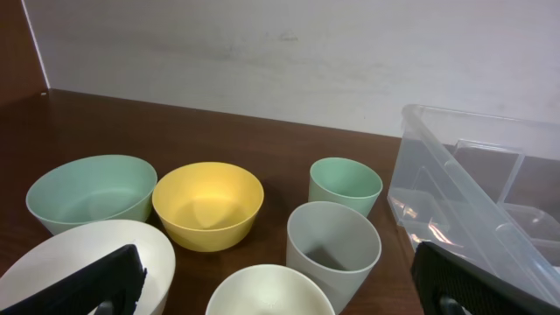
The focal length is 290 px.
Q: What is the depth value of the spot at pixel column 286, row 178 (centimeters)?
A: Around 43.5 centimeters
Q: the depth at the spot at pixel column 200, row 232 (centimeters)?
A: Around 26.6 centimeters
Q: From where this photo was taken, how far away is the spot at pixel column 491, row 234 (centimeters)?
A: Around 19.1 centimeters
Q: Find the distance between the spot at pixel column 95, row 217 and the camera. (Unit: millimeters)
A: Around 322 millimeters
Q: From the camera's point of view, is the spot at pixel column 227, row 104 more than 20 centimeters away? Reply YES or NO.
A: YES
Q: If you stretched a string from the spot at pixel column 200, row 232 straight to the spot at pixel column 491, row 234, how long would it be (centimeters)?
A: Around 23.1 centimeters
